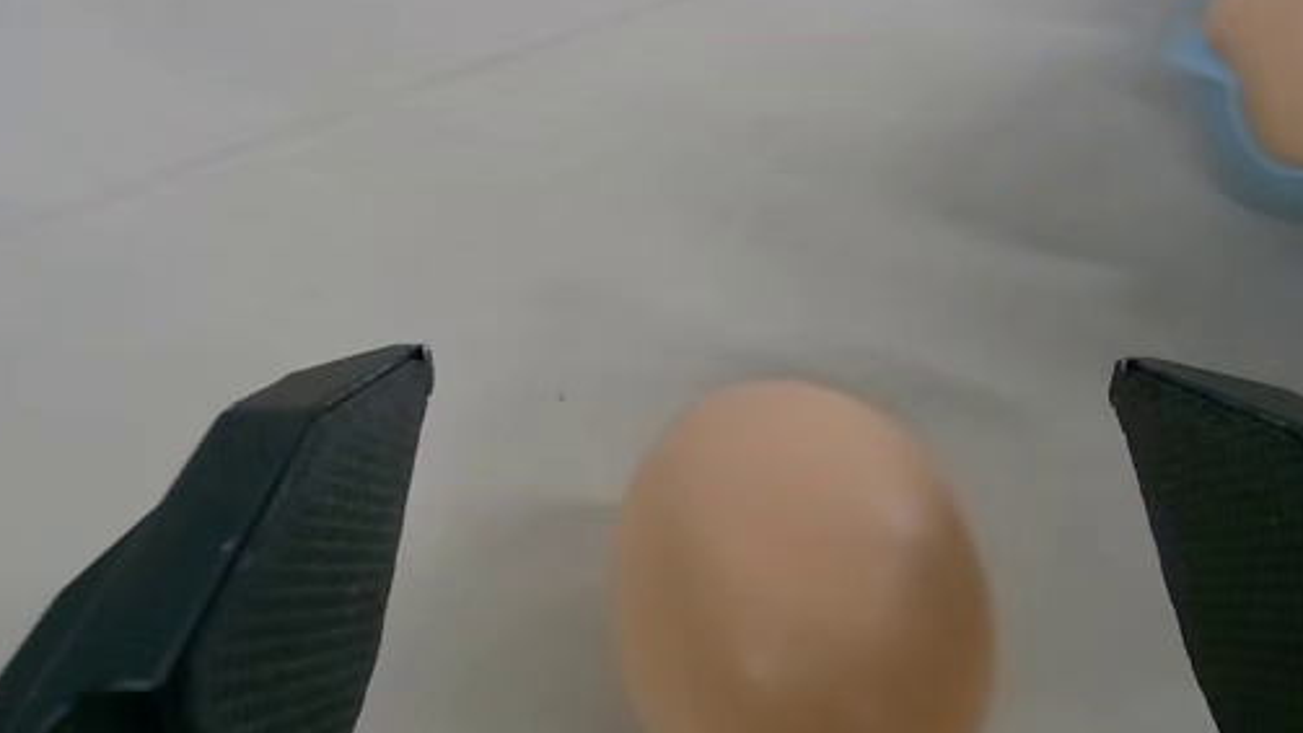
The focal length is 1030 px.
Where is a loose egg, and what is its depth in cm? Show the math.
Pixel: (804, 604)
Endpoints: (615, 613), (993, 613)
Span in pixels = 993 - 615 = 378 px
True span ≈ 3.7 cm
Depth = focal length · true span / span in pixels = 1030 · 3.7 / 378 = 10.1 cm
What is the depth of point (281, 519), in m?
0.066
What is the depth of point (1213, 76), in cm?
18.0
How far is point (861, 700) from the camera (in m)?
0.089
